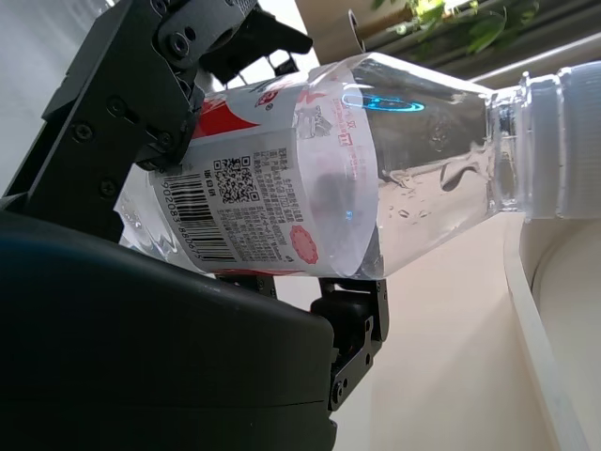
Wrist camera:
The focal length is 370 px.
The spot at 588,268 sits 0.796 m from the camera.
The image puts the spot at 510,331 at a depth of 0.777 m.
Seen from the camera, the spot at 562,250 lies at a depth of 0.854 m.
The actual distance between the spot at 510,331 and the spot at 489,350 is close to 0.062 m.
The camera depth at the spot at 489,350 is 0.770 m.
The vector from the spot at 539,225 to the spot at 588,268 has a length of 0.132 m.
